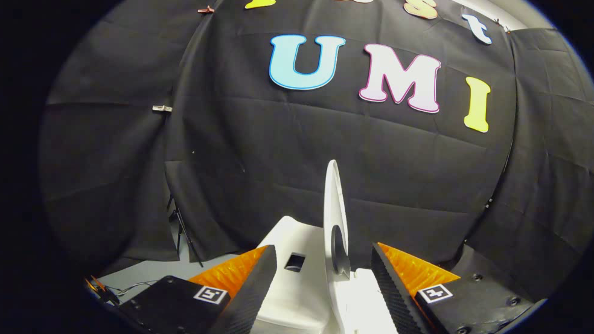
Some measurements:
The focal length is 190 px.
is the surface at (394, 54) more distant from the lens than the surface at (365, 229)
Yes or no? no
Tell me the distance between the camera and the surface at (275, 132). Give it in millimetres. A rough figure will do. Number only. 889
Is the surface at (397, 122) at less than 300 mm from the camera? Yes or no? no
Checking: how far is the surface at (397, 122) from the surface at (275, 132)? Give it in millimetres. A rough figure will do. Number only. 556
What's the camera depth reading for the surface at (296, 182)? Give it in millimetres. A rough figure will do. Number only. 941
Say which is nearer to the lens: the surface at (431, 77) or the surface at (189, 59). surface at (431, 77)
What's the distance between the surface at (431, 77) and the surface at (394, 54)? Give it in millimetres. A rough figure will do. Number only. 212
